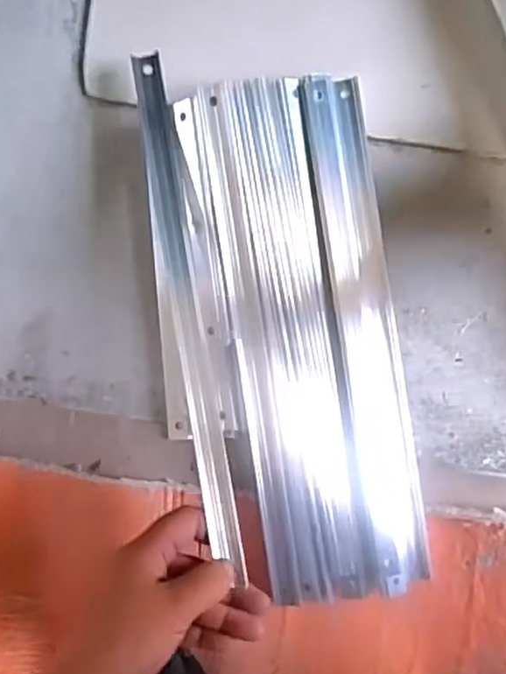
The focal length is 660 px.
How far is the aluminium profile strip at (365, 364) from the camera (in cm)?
45.3
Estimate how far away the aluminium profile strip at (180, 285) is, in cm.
43.5
